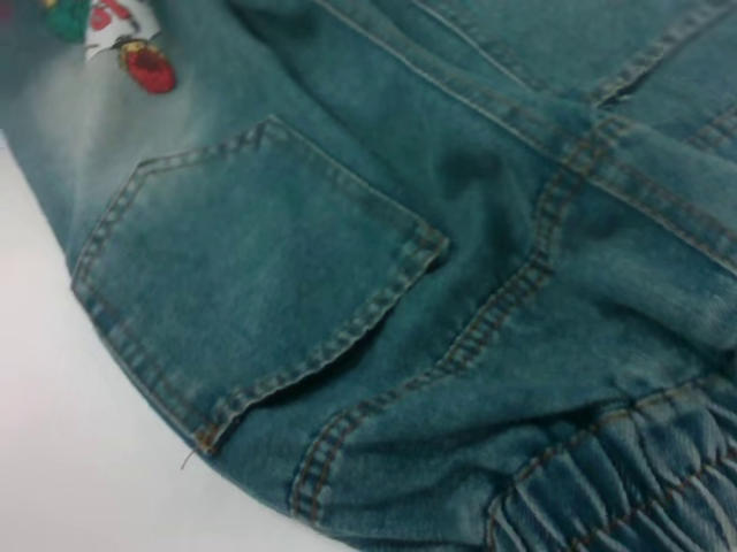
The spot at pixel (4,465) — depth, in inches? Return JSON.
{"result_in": 9.6}
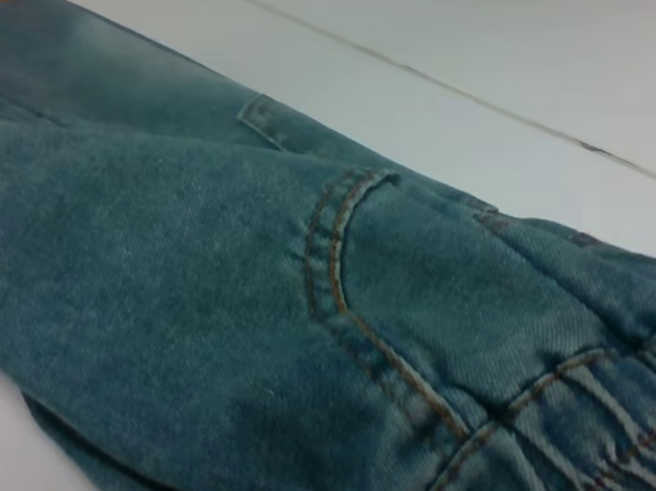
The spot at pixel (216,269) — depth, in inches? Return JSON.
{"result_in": 10.3}
